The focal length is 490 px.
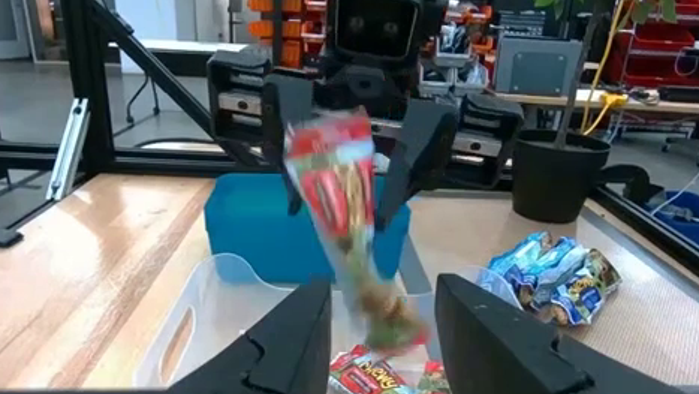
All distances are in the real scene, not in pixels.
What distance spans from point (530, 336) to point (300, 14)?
239.1cm

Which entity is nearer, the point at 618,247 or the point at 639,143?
the point at 618,247

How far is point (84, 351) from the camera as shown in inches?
13.10

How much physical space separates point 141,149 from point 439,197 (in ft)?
1.479

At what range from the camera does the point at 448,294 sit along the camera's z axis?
0.095m

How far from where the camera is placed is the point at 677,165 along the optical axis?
3168 mm

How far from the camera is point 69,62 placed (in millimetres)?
638

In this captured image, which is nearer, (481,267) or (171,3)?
(481,267)

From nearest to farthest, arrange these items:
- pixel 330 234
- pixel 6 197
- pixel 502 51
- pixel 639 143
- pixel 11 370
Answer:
pixel 330 234 → pixel 11 370 → pixel 502 51 → pixel 6 197 → pixel 639 143

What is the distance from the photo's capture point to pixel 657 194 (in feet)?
8.077

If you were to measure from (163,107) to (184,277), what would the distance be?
3543 mm

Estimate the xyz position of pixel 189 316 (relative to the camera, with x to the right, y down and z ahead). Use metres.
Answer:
(-0.128, 0.096, 0.382)

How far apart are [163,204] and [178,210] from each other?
0.102ft

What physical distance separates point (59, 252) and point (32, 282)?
0.189ft

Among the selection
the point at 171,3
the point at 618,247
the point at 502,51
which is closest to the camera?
the point at 618,247

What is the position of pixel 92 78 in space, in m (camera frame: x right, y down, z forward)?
(-0.348, -0.159, 0.645)

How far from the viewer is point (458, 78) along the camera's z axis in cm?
205.9

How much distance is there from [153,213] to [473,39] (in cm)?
173.9

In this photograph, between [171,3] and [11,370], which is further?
[171,3]

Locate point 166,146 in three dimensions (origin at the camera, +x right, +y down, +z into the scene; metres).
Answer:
(-0.296, -0.082, 0.778)

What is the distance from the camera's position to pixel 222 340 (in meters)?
0.354

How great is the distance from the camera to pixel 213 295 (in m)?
0.411

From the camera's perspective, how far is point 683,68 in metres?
3.443
